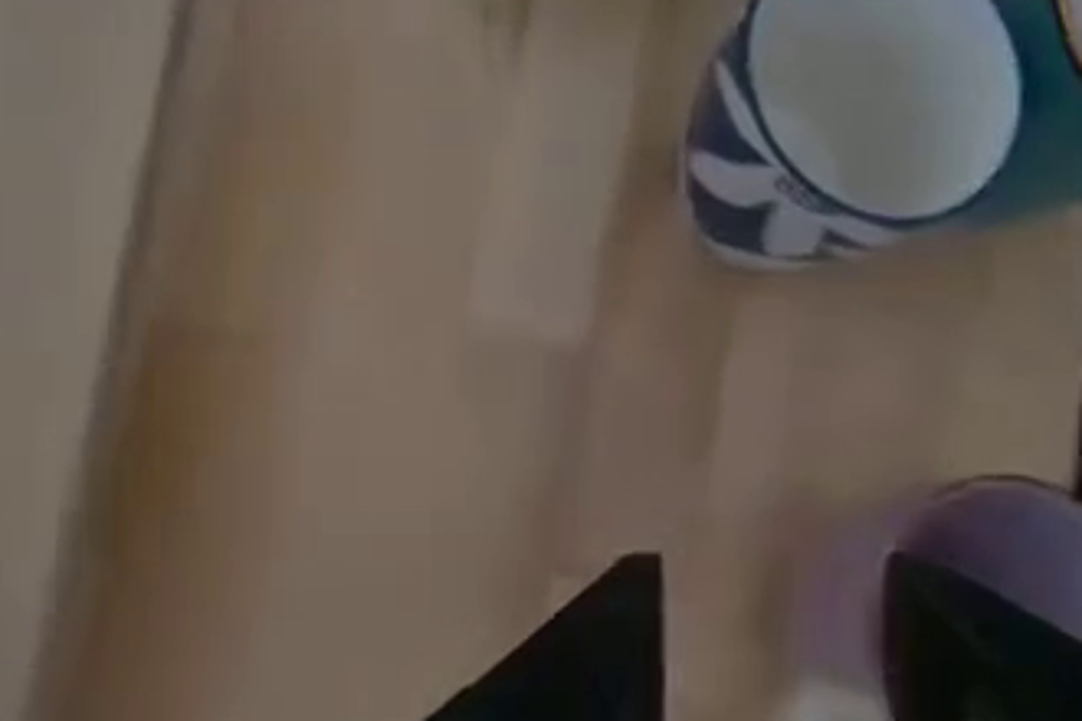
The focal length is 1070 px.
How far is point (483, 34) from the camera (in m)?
0.366
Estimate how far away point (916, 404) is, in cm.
40.2
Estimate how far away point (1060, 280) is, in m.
0.424
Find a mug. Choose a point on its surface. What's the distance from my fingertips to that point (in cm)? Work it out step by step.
Where the fingertips would meet: pixel (791, 610), depth ~ 11.0 cm
Mug: pixel (857, 109), depth ~ 28.6 cm
Forward = object depth - fingertip depth = 28.6 - 11.0 = 17.6 cm
Right of the fingertips ~ 3.4 cm
Down from the fingertips ~ -10.4 cm
Distance = sqrt(forward**2 + right**2 + down**2) = sqrt(17.6**2 + 3.4**2 + (-10.4)**2) = 20.7 cm
